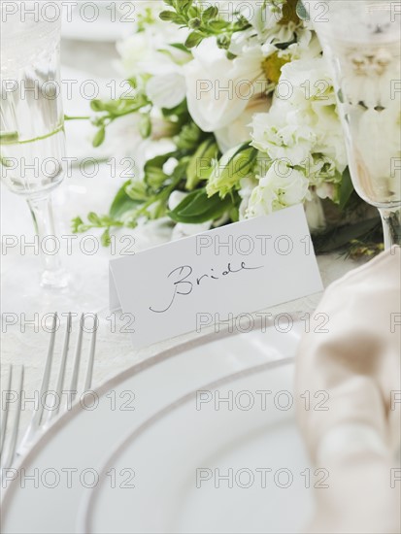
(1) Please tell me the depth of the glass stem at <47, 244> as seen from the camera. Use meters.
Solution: Depth: 0.698 meters.
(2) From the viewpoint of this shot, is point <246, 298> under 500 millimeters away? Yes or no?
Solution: No
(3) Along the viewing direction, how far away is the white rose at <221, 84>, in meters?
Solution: Around 0.675 meters.
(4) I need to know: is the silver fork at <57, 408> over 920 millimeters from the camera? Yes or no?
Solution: No
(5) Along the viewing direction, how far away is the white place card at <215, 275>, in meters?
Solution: 0.640 meters from the camera.
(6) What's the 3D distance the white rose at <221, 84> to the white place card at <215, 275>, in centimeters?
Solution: That's roughly 9.5 centimeters.
